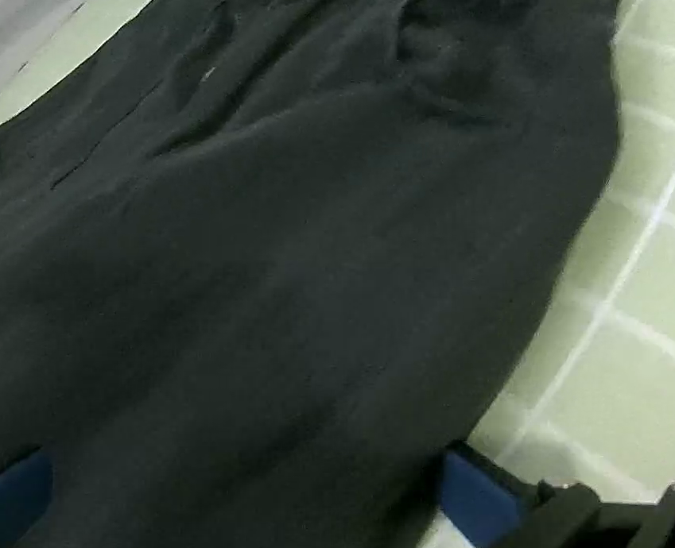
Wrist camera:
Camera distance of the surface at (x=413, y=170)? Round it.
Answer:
18 centimeters
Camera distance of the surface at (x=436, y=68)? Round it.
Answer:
19 centimeters
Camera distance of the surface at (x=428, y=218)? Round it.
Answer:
17 centimeters
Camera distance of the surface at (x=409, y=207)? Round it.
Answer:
17 centimeters
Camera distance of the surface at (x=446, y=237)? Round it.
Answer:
16 centimeters
